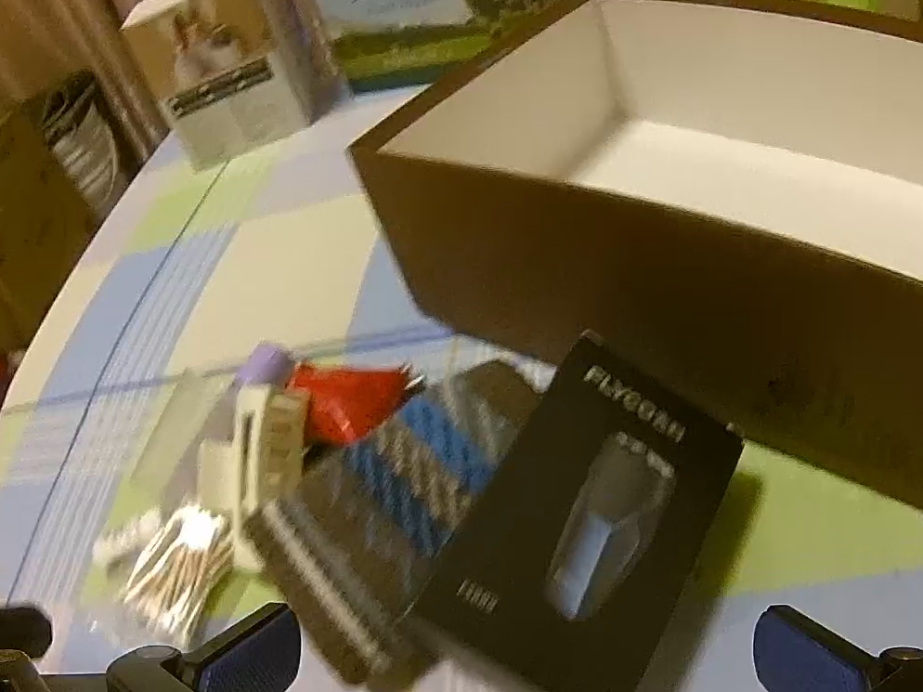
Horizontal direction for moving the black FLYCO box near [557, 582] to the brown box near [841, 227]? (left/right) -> right
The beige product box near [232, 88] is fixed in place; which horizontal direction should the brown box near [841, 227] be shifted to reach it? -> left
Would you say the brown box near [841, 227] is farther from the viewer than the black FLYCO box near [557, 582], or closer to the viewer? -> farther
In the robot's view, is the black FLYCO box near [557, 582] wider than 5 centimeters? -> yes
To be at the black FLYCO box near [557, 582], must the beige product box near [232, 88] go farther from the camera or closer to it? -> closer
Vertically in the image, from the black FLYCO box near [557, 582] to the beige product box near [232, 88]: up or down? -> up
